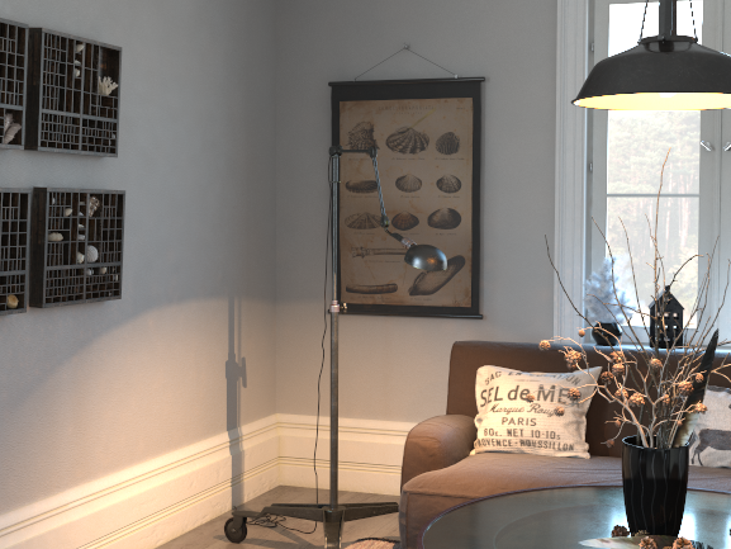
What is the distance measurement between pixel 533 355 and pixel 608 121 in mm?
1215

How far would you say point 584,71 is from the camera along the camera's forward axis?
506cm

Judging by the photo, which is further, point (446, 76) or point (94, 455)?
point (446, 76)

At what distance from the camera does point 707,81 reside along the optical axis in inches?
106

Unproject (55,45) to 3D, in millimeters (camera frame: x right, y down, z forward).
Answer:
(-1063, -788, 3920)

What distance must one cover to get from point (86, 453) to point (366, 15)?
97.9 inches

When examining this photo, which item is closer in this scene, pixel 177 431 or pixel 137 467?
pixel 137 467

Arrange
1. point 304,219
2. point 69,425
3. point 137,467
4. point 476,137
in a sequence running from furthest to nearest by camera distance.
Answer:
point 304,219 → point 476,137 → point 137,467 → point 69,425

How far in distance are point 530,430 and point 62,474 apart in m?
1.75

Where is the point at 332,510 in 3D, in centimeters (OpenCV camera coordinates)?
(-13, 92, 443)

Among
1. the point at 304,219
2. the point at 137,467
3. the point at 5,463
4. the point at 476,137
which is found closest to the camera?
the point at 5,463

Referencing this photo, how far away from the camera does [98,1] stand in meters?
4.26

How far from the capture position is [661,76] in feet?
8.88

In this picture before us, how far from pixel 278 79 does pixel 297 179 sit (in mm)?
511

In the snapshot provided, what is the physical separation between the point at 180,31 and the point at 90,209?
1056mm

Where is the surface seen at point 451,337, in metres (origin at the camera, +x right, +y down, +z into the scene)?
(0.41, 0.30, 5.37)

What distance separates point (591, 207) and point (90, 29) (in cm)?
234

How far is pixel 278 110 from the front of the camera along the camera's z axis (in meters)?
5.65

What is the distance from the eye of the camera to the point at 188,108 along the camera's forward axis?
4.88 meters

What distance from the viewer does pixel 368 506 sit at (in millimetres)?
4588

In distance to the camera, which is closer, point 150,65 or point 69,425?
point 69,425

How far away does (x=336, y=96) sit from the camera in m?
5.48

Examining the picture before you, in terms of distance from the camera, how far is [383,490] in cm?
550
